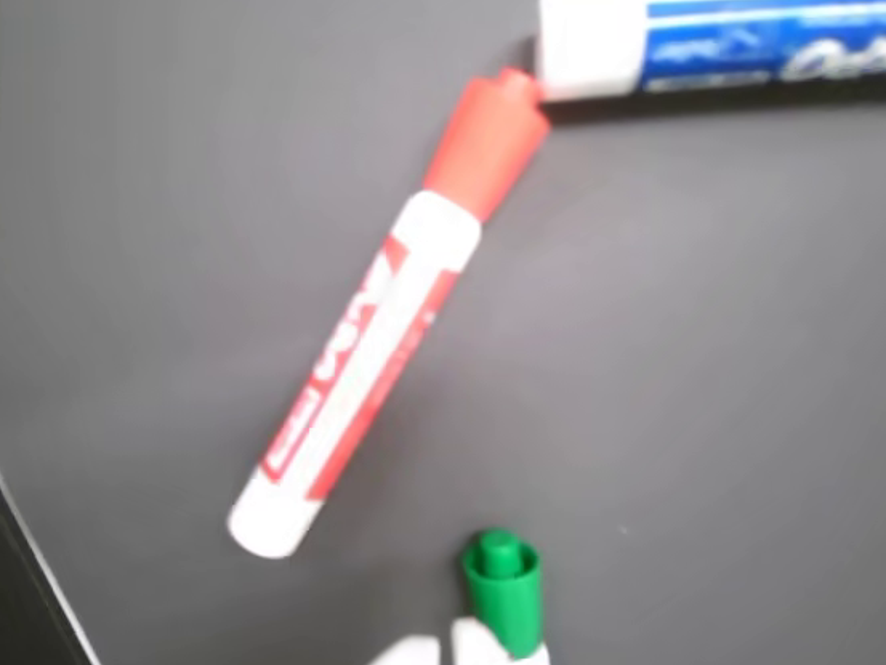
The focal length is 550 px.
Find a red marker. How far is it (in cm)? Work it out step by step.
Pixel: (495, 130)
Opposite edges: (259, 554), (526, 74)
Span in pixels = √((526 - 259)² + (554 - 74)²) = 549 px
Physical span ≈ 12.7 cm
Depth = focal length × physical span / span in pixels = 550 × 12.7 / 549 = 12.7 cm
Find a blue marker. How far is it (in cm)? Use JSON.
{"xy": [612, 42], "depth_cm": 11.1}
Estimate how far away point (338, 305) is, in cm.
14.9
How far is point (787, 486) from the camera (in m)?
0.141
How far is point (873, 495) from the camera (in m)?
0.139
